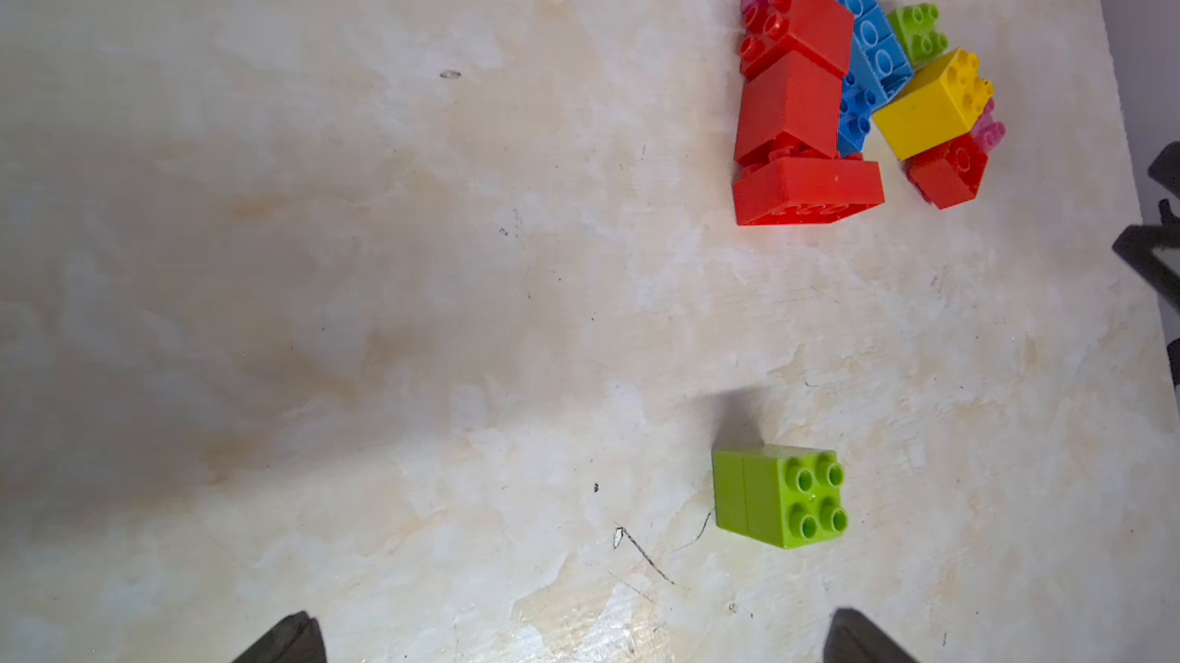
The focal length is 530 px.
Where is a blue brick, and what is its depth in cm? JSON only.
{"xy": [880, 63], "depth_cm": 28.1}
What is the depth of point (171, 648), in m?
0.149
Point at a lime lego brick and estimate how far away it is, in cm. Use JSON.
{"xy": [775, 483], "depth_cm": 19.8}
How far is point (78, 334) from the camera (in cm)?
14.7
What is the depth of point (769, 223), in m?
0.258
